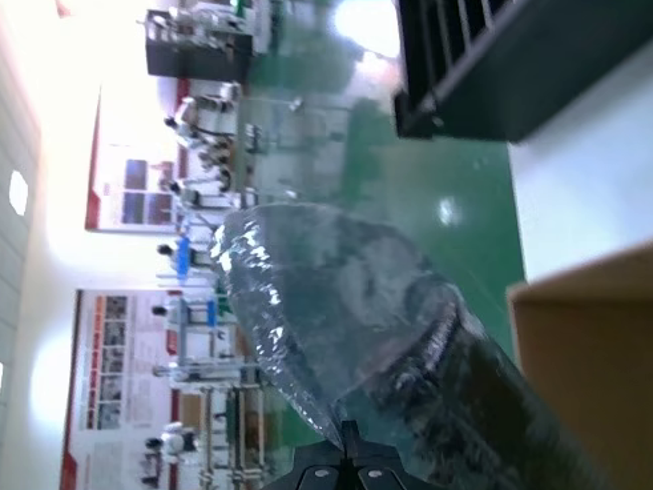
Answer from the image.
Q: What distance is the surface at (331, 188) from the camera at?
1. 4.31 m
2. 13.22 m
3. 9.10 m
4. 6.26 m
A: 1.
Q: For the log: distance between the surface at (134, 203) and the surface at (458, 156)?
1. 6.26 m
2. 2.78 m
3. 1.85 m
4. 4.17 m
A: 1.
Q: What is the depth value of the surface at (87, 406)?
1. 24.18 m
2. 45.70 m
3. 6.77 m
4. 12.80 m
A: 3.
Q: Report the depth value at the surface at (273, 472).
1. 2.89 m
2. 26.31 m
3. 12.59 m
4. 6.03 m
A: 4.
